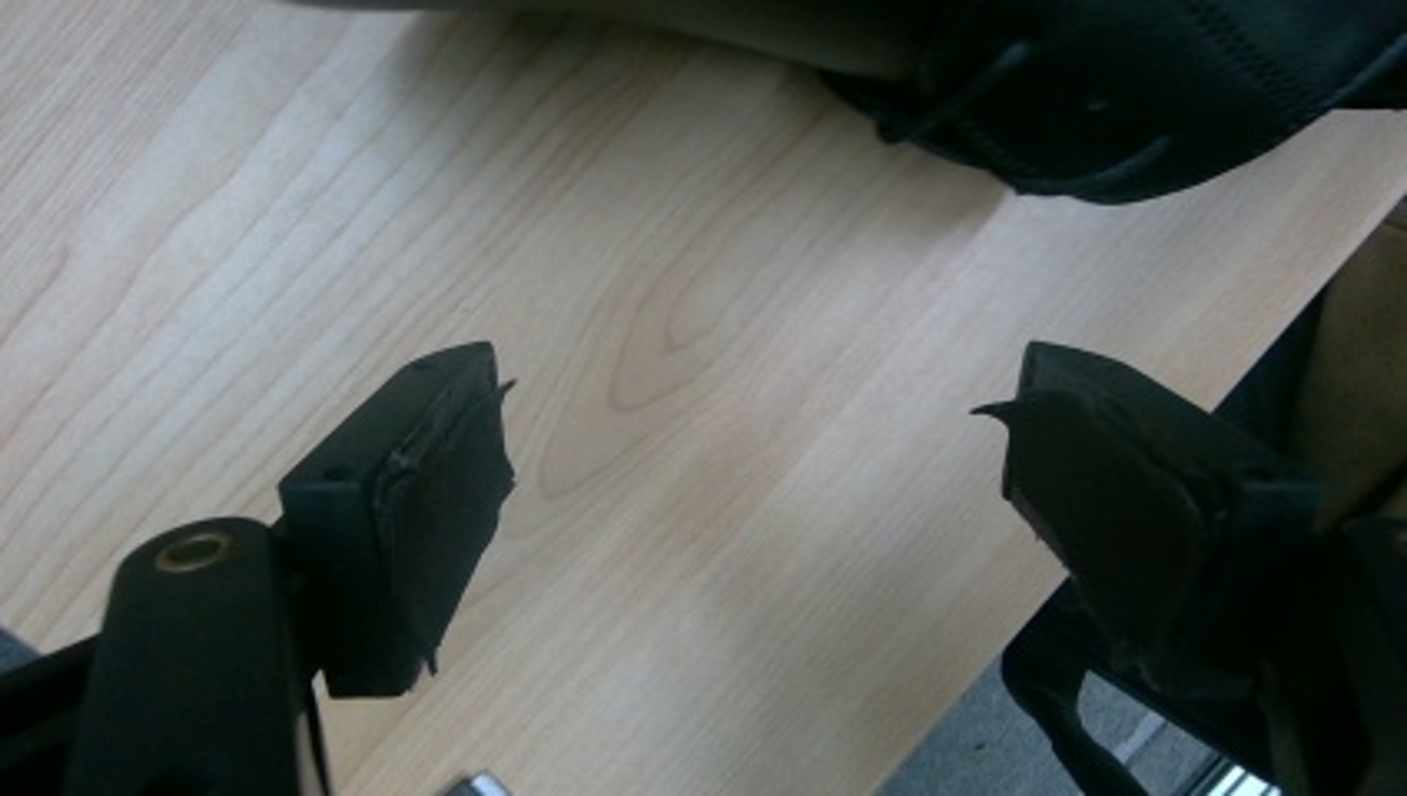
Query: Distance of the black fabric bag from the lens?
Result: 12.6 cm.
